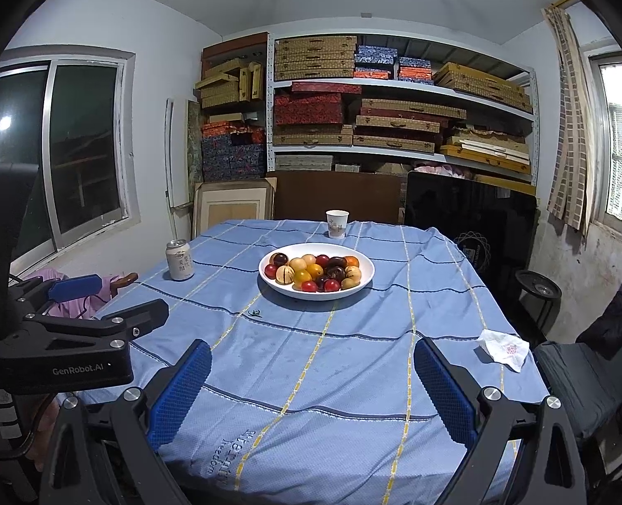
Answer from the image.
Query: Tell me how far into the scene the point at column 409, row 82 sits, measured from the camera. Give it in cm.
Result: It's roughly 127.8 cm from the lens.
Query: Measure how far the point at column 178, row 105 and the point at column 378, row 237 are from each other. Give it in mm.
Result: approx 1694 mm
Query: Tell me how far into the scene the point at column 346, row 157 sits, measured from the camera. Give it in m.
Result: Its depth is about 1.640 m.
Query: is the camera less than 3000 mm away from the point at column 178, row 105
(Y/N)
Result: Y
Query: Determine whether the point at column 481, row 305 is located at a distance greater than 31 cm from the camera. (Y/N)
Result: Y
